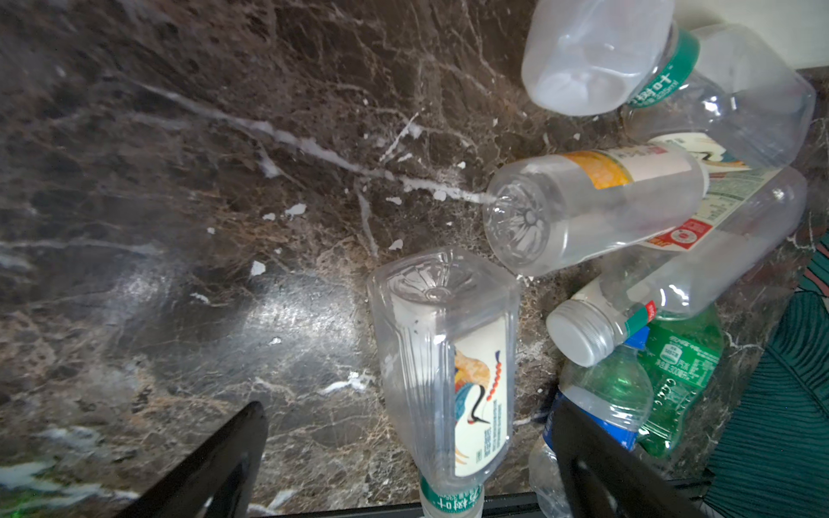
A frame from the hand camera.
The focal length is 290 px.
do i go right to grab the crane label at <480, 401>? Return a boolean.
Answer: True
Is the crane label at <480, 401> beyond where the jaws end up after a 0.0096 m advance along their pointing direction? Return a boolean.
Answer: True
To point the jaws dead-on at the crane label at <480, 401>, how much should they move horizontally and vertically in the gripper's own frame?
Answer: 0.032 m to the right and 0.023 m down
